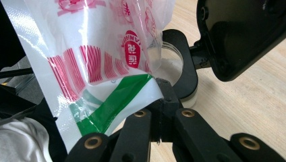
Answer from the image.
Q1. How far into the scene is point [183, 150], counting from the camera? Tell me briefly.
A1. The estimated depth of point [183, 150] from the camera is 6.6 cm.

Q2. camera to point [182, 116] distance pls
Tell me briefly.
A2. The estimated depth of point [182, 116] from the camera is 7.0 cm.

Q3. What's the depth to point [215, 86]? Tell me briefly.
A3. Seen from the camera, point [215, 86] lies at a depth of 19.5 cm.

Q4. how far away is point [27, 103] from the camera in this shot
Tell me briefly.
A4. The distance between the lens and point [27, 103] is 38.6 cm.

Q5. Which is nearer to the camera, would you say: point [230, 14] or point [196, 86]? Tell me briefly.
A5. In the depth comparison of point [230, 14] and point [196, 86], the closer one is point [230, 14].

Q6. Depth of point [210, 84] from the viewer? Tell me briefly.
A6. The distance from the camera to point [210, 84] is 19.7 cm.

